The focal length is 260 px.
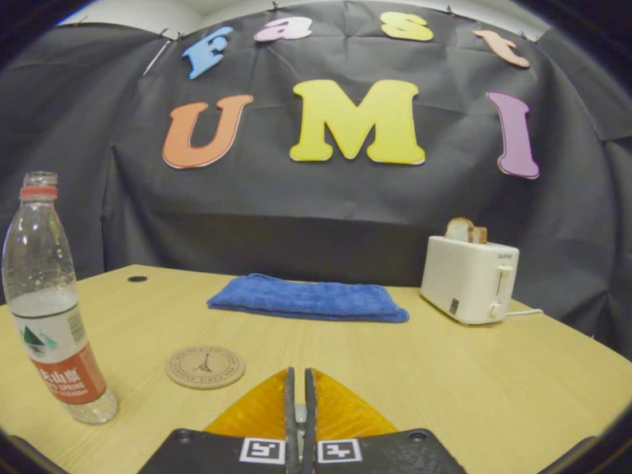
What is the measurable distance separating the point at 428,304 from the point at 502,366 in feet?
0.965

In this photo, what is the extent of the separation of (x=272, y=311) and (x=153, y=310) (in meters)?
0.217

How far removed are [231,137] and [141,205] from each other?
0.401 metres

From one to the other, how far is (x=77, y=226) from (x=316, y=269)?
0.799 m

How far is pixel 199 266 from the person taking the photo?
77.5 cm

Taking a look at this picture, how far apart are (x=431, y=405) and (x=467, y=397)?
0.161 ft

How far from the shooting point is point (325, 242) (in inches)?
27.65

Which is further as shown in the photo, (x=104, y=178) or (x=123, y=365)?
(x=104, y=178)

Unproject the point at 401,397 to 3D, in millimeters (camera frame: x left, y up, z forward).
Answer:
(-90, -174, 204)

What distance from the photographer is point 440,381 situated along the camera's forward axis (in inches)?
9.15

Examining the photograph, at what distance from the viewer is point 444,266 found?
519mm

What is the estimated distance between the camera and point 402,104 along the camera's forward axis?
2.046 feet

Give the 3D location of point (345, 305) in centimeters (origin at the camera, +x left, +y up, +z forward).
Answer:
(-5.5, -13.5, 45.2)

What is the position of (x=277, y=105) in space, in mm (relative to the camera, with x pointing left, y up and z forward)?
(105, 460, 708)

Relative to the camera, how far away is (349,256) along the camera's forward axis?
2.283ft

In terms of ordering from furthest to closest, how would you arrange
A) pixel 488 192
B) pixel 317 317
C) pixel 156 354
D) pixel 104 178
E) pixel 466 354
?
pixel 104 178 > pixel 488 192 > pixel 317 317 > pixel 466 354 > pixel 156 354

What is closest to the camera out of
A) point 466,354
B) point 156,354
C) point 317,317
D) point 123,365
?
point 123,365

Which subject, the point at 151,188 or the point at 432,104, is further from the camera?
the point at 151,188

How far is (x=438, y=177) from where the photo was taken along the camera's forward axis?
620 mm

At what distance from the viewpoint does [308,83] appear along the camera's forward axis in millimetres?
680

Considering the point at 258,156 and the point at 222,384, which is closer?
the point at 222,384

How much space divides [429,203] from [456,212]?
79 millimetres

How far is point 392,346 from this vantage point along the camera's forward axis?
1.077 ft
